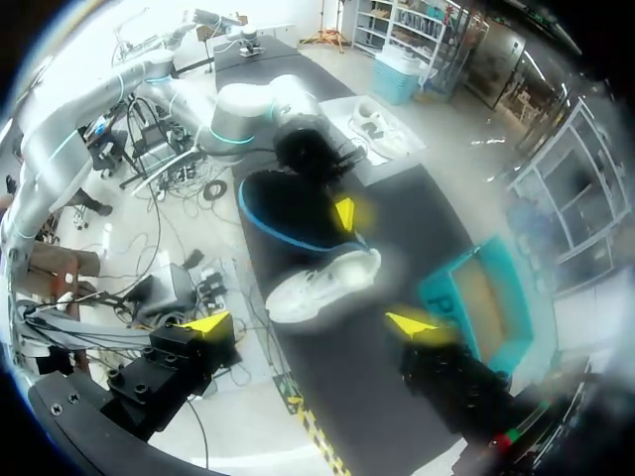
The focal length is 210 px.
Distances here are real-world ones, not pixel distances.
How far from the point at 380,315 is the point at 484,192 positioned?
2257 millimetres

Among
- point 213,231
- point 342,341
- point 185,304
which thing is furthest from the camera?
point 213,231

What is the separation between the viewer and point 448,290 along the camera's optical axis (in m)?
0.395

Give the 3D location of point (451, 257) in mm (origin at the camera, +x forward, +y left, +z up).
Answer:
(567, -458, -55)

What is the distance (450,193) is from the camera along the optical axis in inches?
65.22

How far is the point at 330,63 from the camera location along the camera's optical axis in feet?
8.742

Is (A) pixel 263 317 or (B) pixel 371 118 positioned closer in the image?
(B) pixel 371 118

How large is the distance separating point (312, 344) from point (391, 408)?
30.1 centimetres

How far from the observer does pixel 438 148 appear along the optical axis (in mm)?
1894

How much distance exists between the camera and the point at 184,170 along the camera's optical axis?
1571mm

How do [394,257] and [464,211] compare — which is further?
[464,211]

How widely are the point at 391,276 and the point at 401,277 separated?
3.1 cm

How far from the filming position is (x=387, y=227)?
597 mm

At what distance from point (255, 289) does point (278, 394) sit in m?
0.679

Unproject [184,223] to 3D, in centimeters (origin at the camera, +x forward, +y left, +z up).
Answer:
(142.0, 99.0, 13.0)

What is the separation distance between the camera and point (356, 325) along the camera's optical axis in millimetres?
492

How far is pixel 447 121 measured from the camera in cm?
216.6
